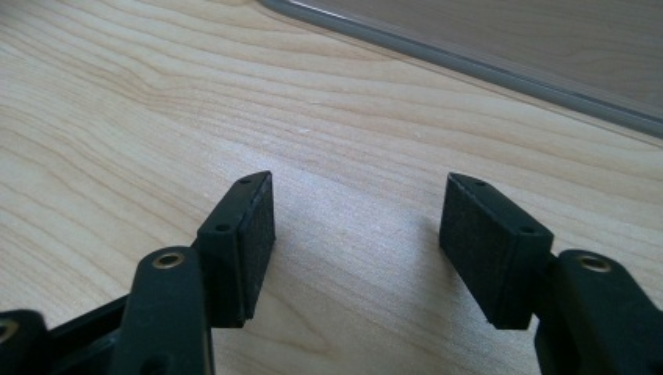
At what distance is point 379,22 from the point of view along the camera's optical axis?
15.7cm

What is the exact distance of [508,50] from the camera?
5.87 inches

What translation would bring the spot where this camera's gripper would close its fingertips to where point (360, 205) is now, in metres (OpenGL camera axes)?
(0.001, 0.001, 0.000)

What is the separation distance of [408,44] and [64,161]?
14.4 cm

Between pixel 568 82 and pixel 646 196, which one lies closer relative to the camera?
pixel 646 196

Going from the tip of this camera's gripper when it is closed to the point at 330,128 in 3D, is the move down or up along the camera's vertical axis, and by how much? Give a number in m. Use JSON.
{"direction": "up", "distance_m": 0.029}

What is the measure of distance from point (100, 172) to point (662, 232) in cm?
18.8

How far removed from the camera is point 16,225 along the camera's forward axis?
10.8 centimetres

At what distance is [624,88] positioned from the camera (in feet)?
0.454

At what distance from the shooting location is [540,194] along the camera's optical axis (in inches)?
4.53

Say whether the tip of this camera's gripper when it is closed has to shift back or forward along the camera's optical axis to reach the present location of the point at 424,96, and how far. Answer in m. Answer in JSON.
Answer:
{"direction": "forward", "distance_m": 0.025}

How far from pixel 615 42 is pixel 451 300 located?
0.481ft

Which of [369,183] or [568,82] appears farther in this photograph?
[568,82]

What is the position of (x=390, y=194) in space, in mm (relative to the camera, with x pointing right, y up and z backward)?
(20, -2, -115)

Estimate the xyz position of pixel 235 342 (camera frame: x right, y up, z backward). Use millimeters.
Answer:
(-26, -42, -92)

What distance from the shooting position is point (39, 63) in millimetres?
146

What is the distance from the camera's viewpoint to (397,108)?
0.134 metres

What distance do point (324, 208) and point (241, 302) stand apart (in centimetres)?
5.0

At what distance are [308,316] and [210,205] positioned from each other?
48 millimetres

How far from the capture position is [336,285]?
10.0 centimetres

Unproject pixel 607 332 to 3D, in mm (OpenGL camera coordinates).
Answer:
(38, -20, -46)

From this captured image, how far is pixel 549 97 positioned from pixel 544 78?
0.40 inches

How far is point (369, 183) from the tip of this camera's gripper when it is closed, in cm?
1.0

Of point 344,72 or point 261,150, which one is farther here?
point 344,72

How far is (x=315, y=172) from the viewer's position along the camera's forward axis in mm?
119
